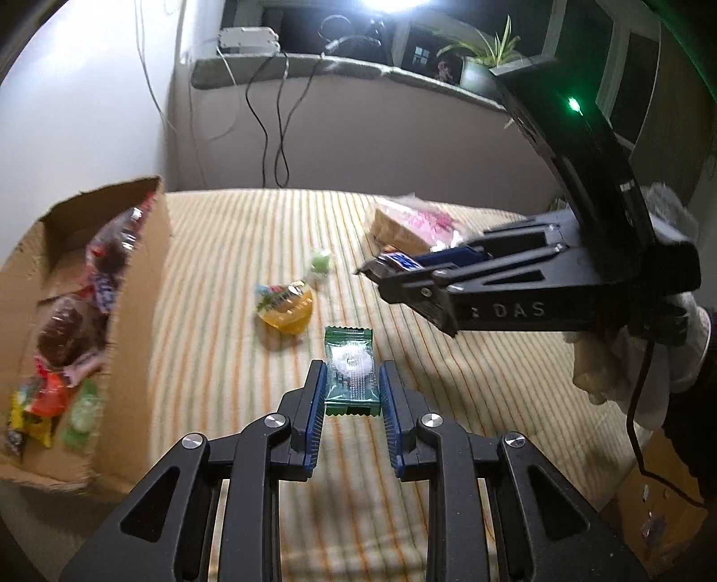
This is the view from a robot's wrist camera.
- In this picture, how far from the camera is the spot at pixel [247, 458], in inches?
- 2.4in, roughly.
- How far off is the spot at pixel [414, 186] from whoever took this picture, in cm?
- The depth is 67.1cm.
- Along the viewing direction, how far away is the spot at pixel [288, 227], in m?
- 0.265m.
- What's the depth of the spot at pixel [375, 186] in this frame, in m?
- The depth is 0.655m.
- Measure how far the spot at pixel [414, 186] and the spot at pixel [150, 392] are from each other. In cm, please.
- I get 70.6cm.
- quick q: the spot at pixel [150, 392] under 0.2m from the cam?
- Yes
